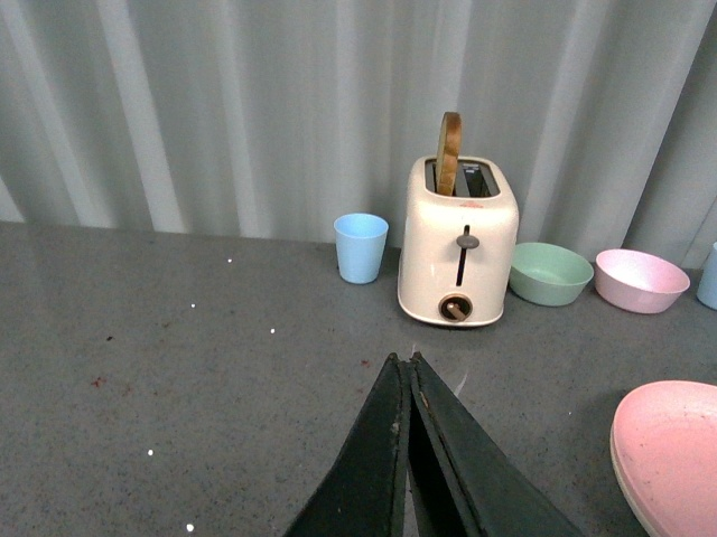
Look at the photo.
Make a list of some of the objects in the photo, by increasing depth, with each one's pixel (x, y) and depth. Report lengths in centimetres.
pink plate: [663, 434], 42.3 cm
cream toaster: [456, 256], 50.3 cm
blue cup: [361, 238], 60.8 cm
blue cup: [707, 289], 63.5 cm
pink bowl: [633, 281], 67.7 cm
green bowl: [540, 273], 69.9 cm

